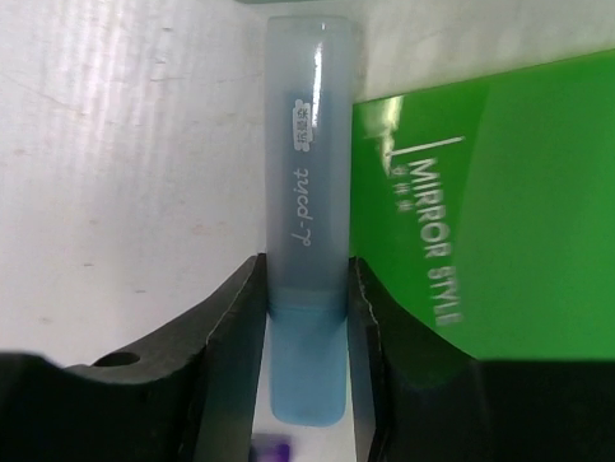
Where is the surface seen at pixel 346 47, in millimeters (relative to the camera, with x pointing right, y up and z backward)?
(10, 47, -124)

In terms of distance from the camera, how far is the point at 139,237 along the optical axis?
155mm

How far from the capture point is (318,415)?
0.485 feet

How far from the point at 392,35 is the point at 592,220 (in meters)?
0.084

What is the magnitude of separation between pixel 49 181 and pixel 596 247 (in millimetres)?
169

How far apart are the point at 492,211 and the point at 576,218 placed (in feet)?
0.089

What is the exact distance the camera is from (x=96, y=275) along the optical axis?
15.8 cm

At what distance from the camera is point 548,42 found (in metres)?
0.139

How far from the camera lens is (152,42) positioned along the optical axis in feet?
0.456

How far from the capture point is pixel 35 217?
0.152m

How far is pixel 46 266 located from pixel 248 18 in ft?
0.318

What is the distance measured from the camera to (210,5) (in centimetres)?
13.6

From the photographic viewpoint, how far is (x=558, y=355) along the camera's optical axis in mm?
165

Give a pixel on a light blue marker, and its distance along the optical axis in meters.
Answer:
[306,192], 0.129 meters

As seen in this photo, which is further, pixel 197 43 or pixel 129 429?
pixel 197 43

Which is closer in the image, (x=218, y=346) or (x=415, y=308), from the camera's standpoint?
(x=218, y=346)

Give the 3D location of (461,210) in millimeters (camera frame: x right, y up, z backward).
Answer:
(47, 6, -150)

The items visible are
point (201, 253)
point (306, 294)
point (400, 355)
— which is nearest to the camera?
point (400, 355)
